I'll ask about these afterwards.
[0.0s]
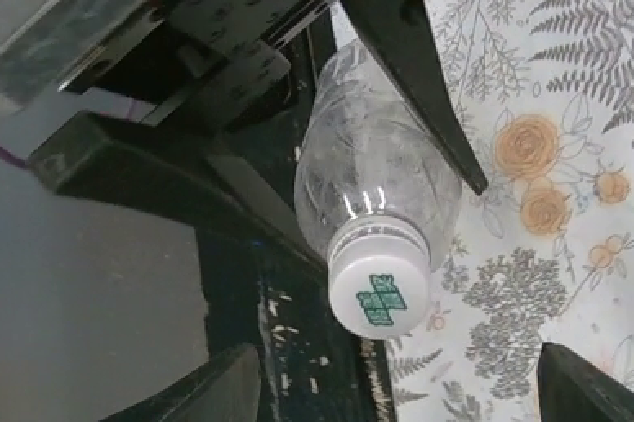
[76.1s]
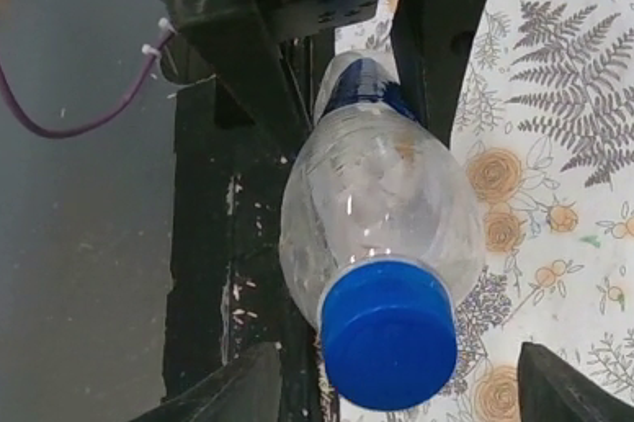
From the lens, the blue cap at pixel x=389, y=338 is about 13.4 cm away.
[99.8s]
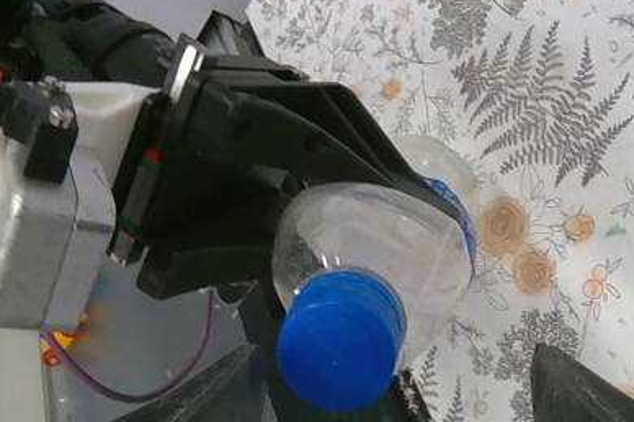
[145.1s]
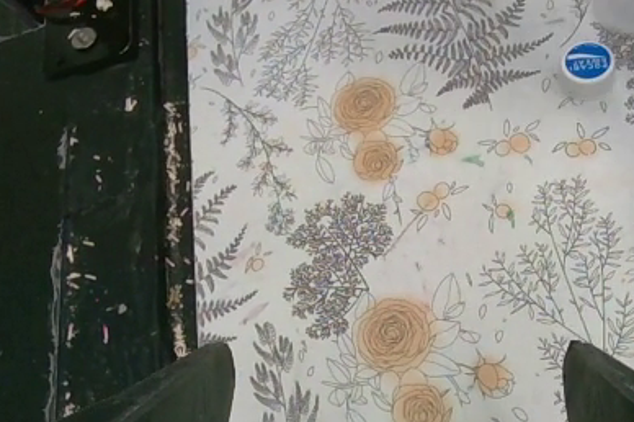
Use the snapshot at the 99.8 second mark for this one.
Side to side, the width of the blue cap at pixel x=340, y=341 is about 2.9 cm.
